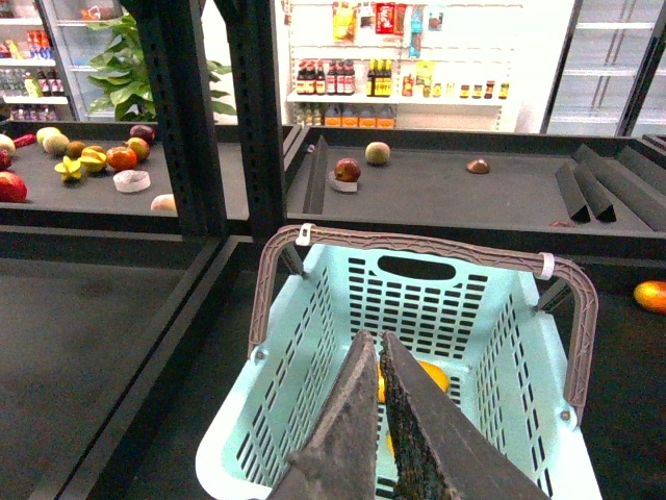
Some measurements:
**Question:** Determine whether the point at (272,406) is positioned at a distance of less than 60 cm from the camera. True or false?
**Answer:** True.

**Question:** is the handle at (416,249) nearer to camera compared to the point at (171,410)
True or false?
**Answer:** True.

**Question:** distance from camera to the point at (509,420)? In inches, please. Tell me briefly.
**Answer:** The distance between the lens and the point at (509,420) is 17.1 in.

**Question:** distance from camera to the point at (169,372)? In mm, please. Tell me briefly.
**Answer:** Measured from the camera, the point at (169,372) is 570 mm away.

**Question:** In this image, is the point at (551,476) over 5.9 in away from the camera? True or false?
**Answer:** True.

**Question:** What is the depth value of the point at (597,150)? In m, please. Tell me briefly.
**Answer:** The camera is separated from the point at (597,150) by 1.476 m.

